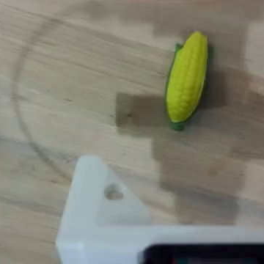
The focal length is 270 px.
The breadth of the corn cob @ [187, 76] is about 3.4 centimeters.
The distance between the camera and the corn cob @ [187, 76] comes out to 23.7 centimeters.
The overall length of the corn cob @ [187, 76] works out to 9.5 centimeters.
